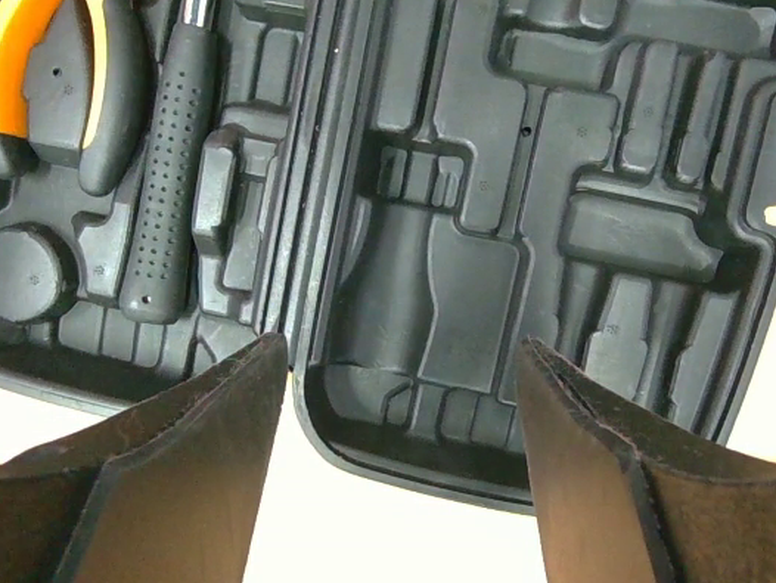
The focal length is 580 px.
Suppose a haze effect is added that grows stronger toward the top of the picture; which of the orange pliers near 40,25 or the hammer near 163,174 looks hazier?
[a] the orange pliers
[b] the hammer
a
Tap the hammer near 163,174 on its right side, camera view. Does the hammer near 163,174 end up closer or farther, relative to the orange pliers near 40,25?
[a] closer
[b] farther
a
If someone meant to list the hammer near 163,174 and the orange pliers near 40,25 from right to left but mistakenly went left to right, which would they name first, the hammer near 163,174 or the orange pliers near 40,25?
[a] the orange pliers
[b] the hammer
a
